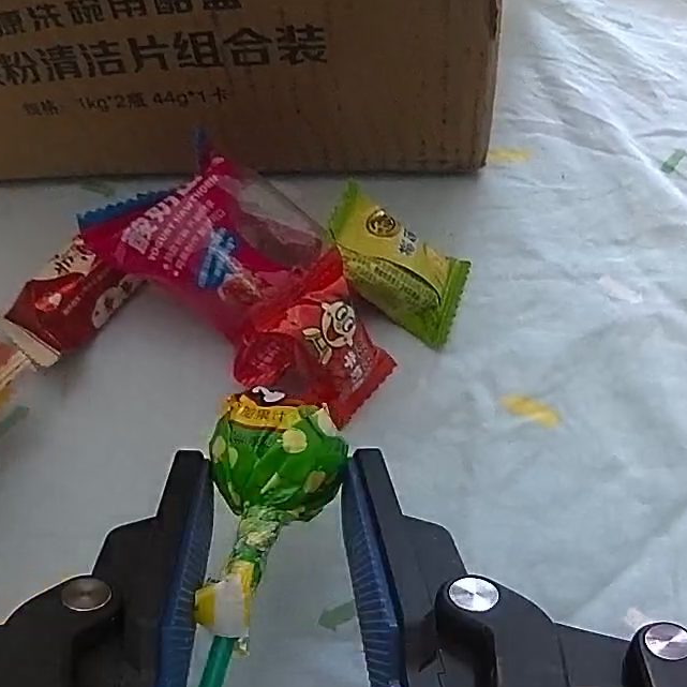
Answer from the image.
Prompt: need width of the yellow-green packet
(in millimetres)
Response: 22 millimeters.

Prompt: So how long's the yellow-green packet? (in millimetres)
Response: 43 millimeters.

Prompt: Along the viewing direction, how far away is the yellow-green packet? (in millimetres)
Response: 168 millimeters.

